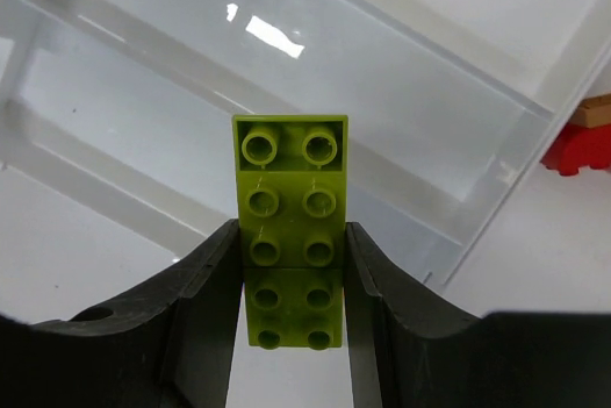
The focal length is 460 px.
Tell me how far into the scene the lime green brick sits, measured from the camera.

Looks like 12.9cm.

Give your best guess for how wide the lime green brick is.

I'd estimate 3.0cm.

